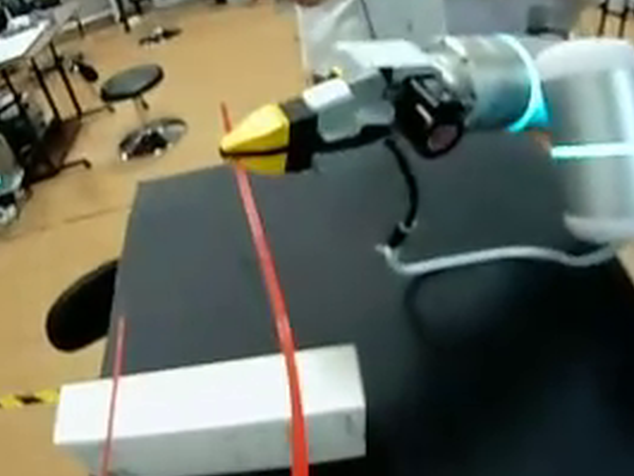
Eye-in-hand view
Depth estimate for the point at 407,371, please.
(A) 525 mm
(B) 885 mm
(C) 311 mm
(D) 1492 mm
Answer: A
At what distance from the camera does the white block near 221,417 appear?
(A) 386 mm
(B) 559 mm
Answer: A
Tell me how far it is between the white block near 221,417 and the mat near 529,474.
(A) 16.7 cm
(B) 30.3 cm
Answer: B
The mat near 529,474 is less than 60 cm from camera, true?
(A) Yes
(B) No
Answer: A
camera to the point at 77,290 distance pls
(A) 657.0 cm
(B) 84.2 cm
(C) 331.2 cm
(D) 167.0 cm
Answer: B
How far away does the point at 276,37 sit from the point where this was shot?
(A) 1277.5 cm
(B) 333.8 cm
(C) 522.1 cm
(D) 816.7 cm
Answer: B
